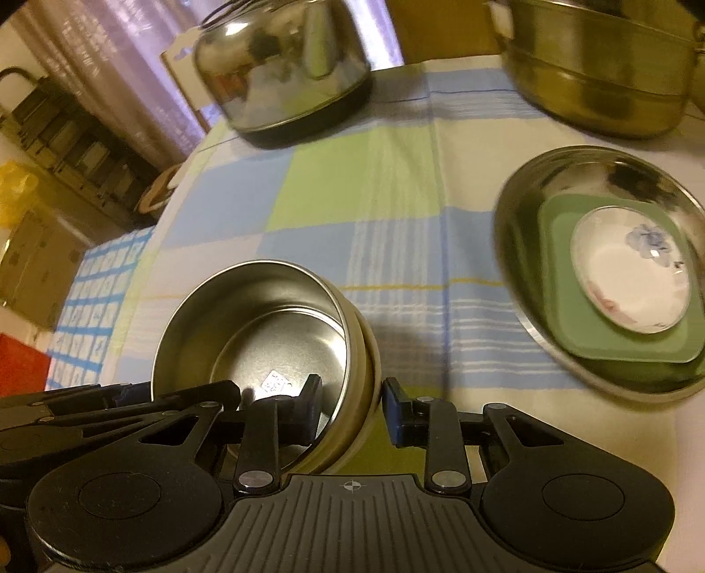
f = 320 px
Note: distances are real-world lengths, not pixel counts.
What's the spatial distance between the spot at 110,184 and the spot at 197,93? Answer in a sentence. The actual distance between the spot at 110,184 and the spot at 197,93 is close to 89.7cm.
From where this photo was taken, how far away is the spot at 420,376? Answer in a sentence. The camera sees the spot at 420,376 at a depth of 20.9cm.
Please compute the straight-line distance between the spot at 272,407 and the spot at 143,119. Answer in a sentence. A string stretched from the spot at 272,407 to the spot at 143,119 would measure 202.3cm.
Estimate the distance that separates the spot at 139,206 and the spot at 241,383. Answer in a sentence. The segment joining the spot at 139,206 and the spot at 241,383 has a length of 197.2cm.
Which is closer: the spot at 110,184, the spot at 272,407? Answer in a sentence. From the camera's viewpoint, the closer of the spot at 110,184 and the spot at 272,407 is the spot at 272,407.
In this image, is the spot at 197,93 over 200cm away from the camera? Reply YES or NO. NO
